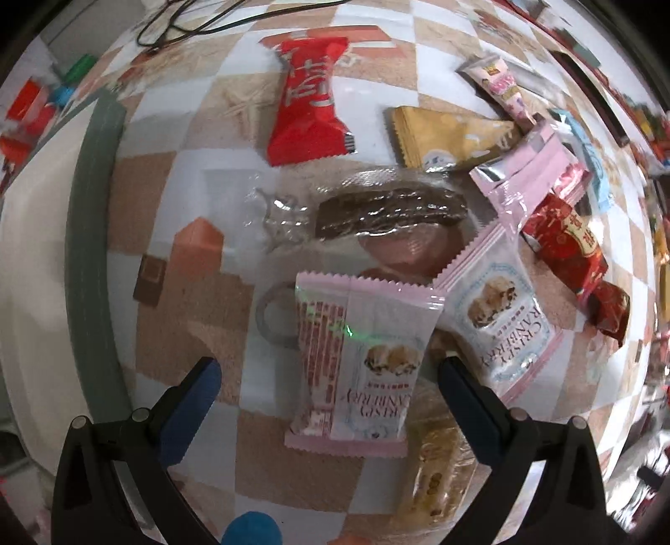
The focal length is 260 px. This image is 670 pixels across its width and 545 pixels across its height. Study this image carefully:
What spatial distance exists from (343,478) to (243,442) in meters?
0.053

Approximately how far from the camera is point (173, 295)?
104 millimetres

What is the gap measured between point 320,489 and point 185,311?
11.0 centimetres

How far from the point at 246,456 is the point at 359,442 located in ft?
0.184

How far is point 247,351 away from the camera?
0.103 metres

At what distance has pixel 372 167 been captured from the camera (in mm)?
107

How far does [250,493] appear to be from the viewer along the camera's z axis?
0.100 m

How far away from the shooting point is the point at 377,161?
108 millimetres

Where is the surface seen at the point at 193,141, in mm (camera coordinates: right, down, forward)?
(-73, -75, 106)

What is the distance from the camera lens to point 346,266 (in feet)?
0.347

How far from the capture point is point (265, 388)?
103mm

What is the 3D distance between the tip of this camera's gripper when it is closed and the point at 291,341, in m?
0.033

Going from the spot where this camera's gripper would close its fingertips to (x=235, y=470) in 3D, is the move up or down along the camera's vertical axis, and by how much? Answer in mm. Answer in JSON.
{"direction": "down", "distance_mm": 62}

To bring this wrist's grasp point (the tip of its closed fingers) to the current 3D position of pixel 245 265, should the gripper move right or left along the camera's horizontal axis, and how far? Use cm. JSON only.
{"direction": "left", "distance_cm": 3.6}

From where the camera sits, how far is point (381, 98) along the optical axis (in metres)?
0.109

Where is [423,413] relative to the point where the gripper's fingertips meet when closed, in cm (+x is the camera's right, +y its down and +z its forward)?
(4.5, 2.9, -2.2)

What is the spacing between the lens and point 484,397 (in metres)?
0.076

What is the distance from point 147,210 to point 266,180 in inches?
2.63

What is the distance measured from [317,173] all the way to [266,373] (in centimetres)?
9.0

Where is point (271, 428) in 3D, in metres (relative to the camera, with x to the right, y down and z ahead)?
(-0.027, 0.066, 0.102)

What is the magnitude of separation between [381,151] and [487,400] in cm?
11.5

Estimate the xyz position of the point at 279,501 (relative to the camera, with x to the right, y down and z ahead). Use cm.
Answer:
(-2.8, 11.7, 9.9)
